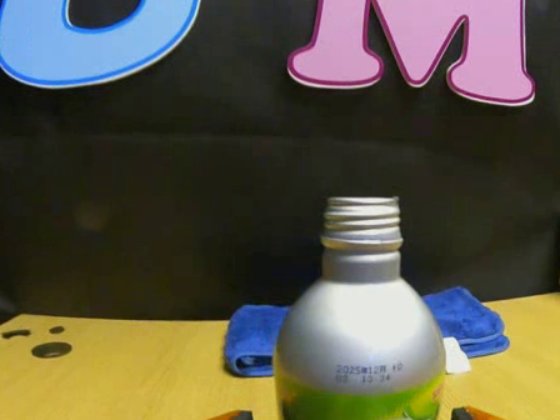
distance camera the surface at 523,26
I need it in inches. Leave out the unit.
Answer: 18.8
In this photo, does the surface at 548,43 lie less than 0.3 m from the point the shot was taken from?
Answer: no
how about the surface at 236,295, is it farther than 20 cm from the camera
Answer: yes
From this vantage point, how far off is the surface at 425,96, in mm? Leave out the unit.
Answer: 499
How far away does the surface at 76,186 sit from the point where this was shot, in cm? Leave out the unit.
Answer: 49.9
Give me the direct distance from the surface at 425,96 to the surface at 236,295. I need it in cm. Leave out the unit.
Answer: 40.0
